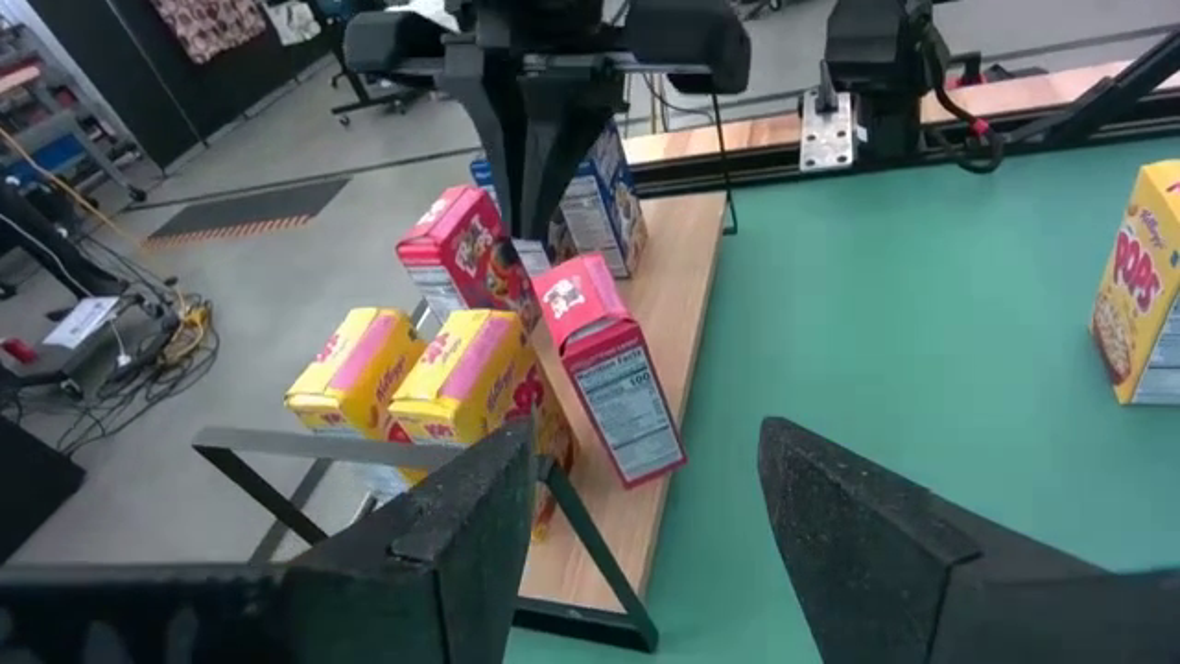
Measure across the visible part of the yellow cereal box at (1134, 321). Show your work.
Real size ≈ 12.3 cm
Edge pixels: (1134, 187), (1134, 403)
Size in the image = 403 - 187 = 216 px
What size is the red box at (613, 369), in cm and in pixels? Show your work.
Real size ≈ 13.4 cm
Edge pixels: (561, 264), (664, 472)
Size in the image = √((664 - 561)² + (472 - 264)²) = 232 px
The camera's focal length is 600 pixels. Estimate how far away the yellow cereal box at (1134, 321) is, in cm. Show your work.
Depth = focal length · real size / size in the image = 600 · 12.3 / 216 = 34.2 cm
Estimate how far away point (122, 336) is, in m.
2.695
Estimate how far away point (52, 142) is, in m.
4.030
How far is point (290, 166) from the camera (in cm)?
389.5
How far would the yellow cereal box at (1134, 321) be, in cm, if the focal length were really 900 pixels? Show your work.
Depth = focal length · real size / size in the image = 900 · 12.3 / 216 = 51.2 cm
